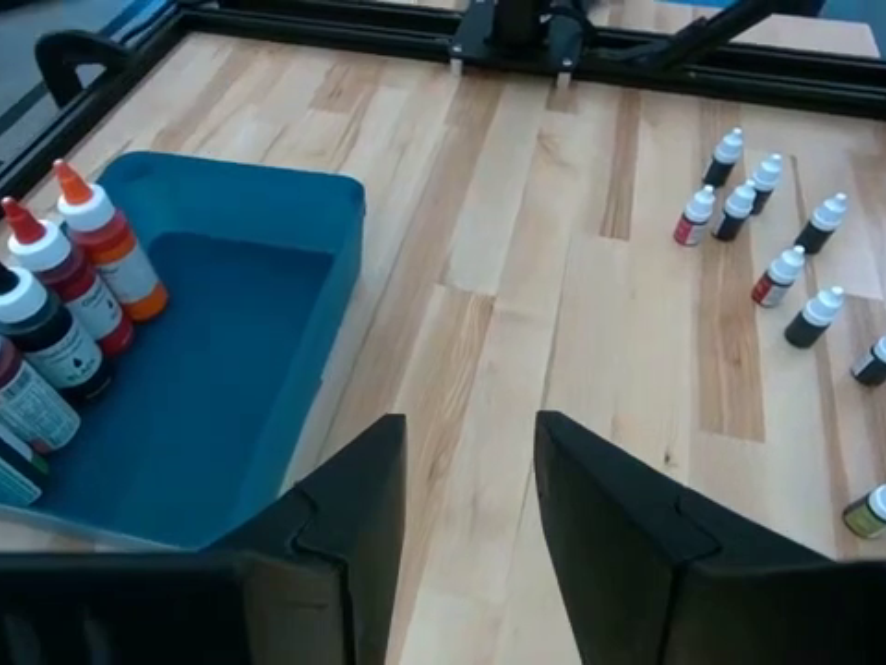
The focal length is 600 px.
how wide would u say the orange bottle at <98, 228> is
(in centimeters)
Approximately 3.1 cm.
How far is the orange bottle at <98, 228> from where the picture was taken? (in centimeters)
Approximately 35.1 cm.
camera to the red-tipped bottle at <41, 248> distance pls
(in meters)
Approximately 0.324 m.
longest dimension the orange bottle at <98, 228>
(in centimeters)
Approximately 11.3 cm.
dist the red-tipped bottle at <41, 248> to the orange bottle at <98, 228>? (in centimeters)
Approximately 3.5 cm.
